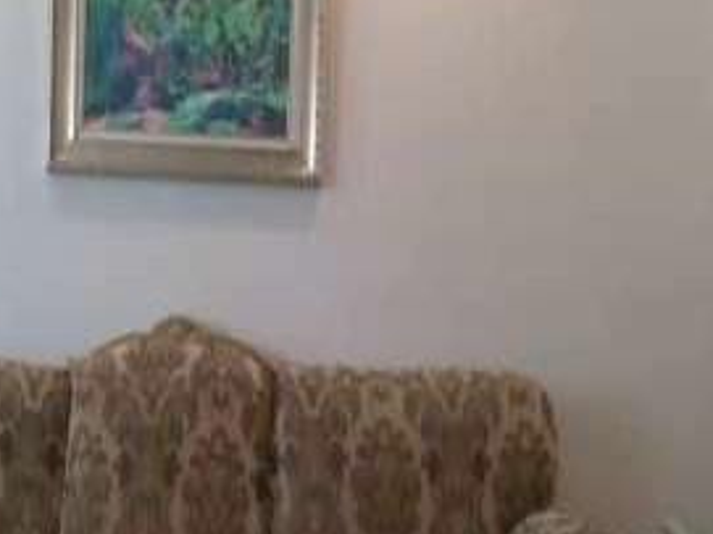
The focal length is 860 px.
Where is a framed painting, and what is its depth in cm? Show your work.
Position in the image: (185, 74)
Edges: (56, 23), (321, 36)
Apparent size = sqrt((321 - 56)**2 + (36 - 23)**2) = 265 px
Real size ~ 76.5 cm
Depth = focal length * real size / apparent size = 860 * 76.5 / 265 = 248.3 cm
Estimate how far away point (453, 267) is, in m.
2.527
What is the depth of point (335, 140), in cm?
251.5
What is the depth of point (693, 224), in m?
2.561
